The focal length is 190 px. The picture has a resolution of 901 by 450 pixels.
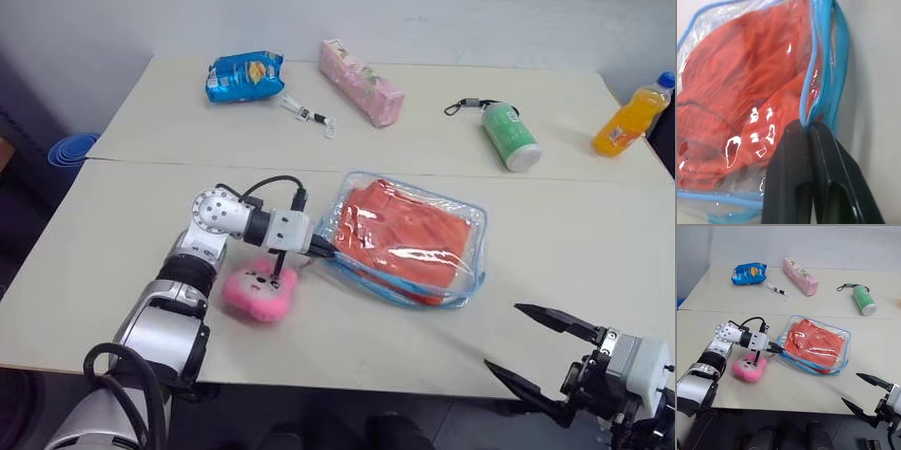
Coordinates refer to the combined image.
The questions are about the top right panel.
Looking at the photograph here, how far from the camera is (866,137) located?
0.452 ft

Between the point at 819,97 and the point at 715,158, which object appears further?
the point at 715,158

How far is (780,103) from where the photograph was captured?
0.417 feet

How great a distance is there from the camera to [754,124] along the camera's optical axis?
12.9 centimetres

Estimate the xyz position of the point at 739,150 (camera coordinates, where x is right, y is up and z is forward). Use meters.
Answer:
(-0.034, -0.027, 0.124)

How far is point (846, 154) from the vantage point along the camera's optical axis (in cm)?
6.8

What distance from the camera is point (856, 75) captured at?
167 mm

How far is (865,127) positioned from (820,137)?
0.084 metres

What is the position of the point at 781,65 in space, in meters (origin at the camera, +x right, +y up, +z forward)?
(-0.006, 0.038, 0.149)

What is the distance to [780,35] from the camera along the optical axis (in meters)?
0.164

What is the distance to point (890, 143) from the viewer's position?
13.0cm

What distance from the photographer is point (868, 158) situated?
131mm

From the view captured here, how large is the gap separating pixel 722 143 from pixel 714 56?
9.6cm

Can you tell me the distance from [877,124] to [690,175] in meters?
0.149

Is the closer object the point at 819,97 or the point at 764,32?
the point at 819,97

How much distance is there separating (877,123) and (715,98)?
0.441 feet

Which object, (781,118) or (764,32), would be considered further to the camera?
(764,32)
